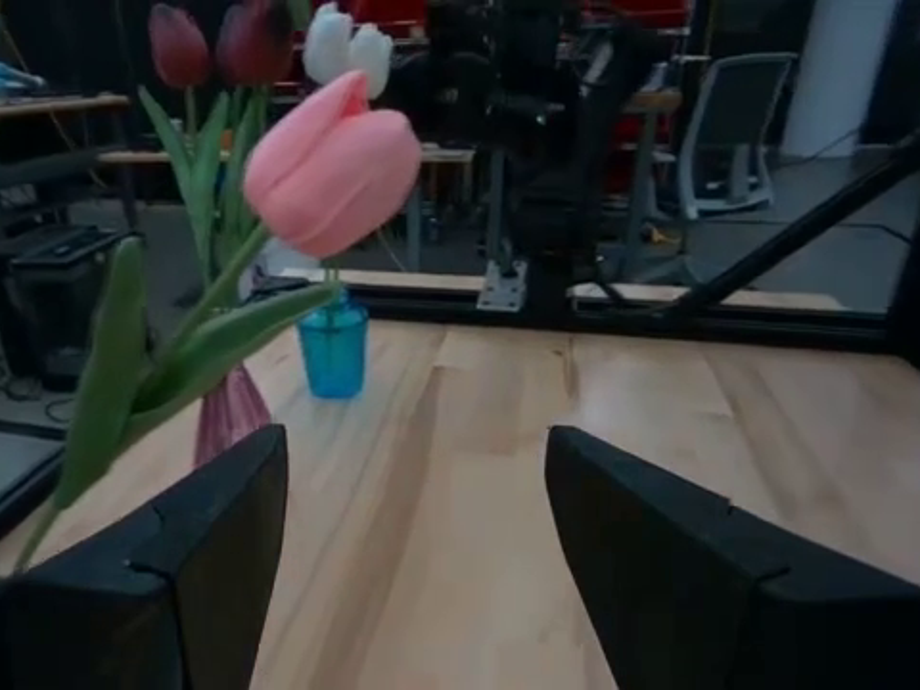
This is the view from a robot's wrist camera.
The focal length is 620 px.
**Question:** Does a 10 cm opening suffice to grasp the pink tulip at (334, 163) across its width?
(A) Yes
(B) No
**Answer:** (A)

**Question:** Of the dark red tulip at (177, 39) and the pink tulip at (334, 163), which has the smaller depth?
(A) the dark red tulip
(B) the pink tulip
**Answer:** (B)

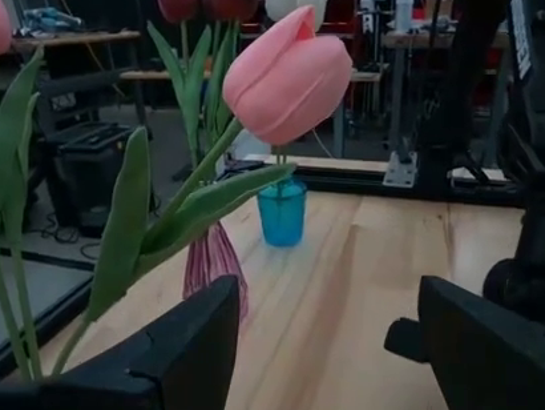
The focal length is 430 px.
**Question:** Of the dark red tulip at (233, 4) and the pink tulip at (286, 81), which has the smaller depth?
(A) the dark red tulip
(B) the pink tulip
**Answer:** (B)

